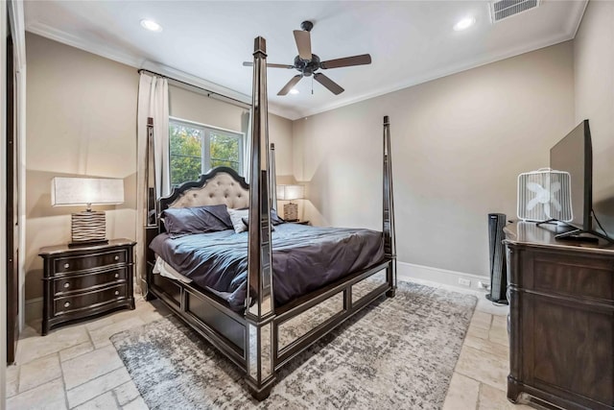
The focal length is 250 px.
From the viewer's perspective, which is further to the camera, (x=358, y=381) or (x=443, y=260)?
(x=443, y=260)

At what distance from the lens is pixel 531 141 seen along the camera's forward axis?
2967mm

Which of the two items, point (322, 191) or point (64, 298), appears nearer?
point (64, 298)

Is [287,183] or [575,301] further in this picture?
[287,183]

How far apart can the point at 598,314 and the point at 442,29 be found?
2.79 meters

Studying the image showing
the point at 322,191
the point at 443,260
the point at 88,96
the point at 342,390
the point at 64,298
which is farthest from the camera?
the point at 322,191

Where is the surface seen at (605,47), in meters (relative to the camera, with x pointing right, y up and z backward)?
(2.20, 1.16, -1.88)

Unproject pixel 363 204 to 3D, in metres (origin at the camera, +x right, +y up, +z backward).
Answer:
(0.98, 0.02, -4.46)

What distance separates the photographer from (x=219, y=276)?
6.21 ft

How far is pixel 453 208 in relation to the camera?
11.6 feet

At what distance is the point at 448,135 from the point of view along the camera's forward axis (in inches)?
140

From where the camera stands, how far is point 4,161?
3.27 ft

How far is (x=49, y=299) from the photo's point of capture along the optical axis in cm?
231

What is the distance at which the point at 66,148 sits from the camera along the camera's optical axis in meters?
2.77

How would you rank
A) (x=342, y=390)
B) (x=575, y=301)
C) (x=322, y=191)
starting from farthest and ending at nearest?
1. (x=322, y=191)
2. (x=342, y=390)
3. (x=575, y=301)

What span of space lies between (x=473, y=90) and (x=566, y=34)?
91 cm

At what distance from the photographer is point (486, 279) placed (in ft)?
10.7

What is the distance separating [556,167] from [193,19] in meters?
3.68

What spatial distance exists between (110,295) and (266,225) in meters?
2.24

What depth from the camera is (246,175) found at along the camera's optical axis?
4.46m

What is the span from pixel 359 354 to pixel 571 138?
220 centimetres

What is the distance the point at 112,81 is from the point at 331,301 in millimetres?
3586

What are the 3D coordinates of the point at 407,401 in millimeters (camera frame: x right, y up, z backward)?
(608, -1193, -1544)
